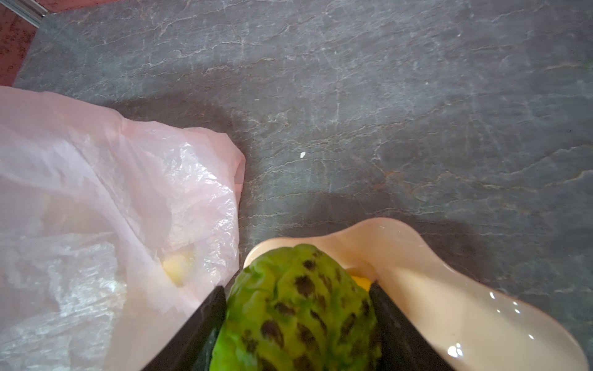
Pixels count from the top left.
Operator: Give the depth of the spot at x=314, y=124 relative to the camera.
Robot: about 24.5 centimetres
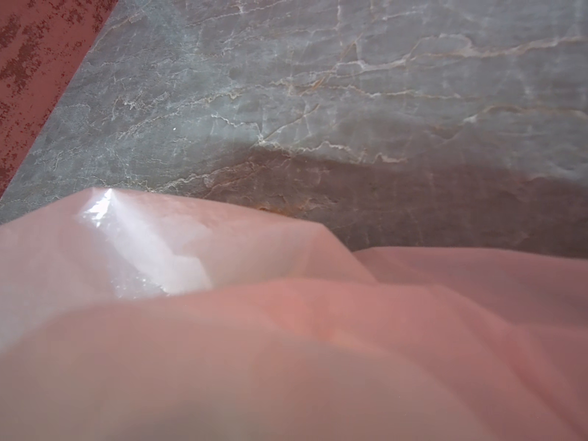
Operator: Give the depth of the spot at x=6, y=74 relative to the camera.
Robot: about 30.4 centimetres
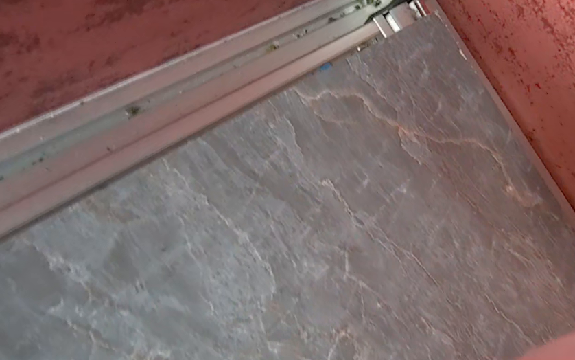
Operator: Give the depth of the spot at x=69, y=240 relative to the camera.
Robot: about 24.1 centimetres
